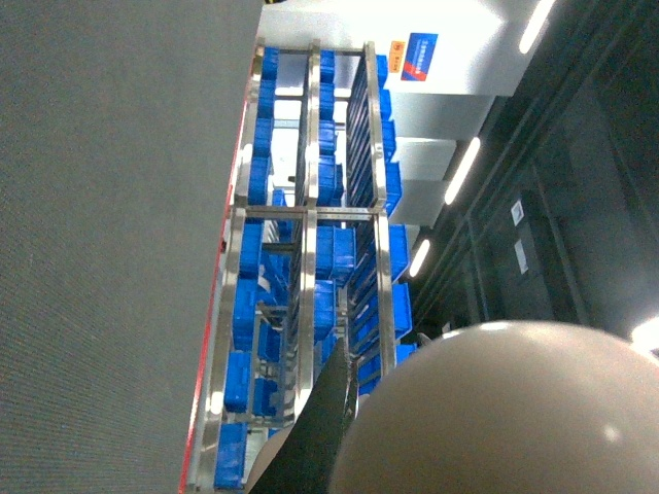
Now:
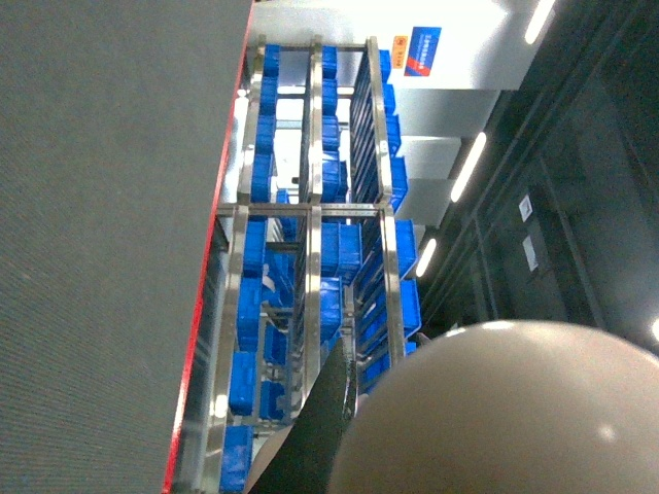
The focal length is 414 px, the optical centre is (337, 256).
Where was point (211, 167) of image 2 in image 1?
[219, 196]
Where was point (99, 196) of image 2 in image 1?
[137, 245]
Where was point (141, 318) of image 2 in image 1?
[164, 339]
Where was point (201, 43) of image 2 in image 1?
[212, 89]
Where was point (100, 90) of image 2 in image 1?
[139, 160]
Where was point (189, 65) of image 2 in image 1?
[203, 112]
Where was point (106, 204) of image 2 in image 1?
[142, 250]
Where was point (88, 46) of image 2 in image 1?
[132, 129]
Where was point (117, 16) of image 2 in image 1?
[152, 96]
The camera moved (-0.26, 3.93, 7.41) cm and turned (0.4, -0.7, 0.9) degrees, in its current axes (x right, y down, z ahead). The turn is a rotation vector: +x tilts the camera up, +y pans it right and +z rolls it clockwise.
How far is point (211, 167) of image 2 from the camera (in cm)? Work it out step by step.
Match in image 1: (219, 196)
Lens distortion: small
Corrected for the turn = (219, 196) rotated by (-0.4, 0.7, -0.9) degrees = (224, 201)
Disparity in y = 201 - 167 = 34 px
Pixels from centre = 201 - 256 = -55 px
Depth = (focal length · move down - pixels from centre · move ahead) / disparity = (414 · 3.93 - (-55) · 7.41) / 34 = (1627.02 - (-407.55)) / 34 = 2034.57 / 34 = 59.8 cm
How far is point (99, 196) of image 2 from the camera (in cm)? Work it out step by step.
Match in image 1: (137, 245)
Lens distortion: small
Corrected for the turn = (137, 245) rotated by (-0.4, 0.7, -0.9) degrees = (143, 251)
Disparity in y = 251 - 196 = 55 px
Pixels from centre = 251 - 256 = -5 px
Depth = (focal length · move down - pixels from centre · move ahead) / disparity = (414 · 3.93 - (-5) · 7.41) / 55 = (1627.02 - (-37.05)) / 55 = 1664.07 / 55 = 30.3 cm
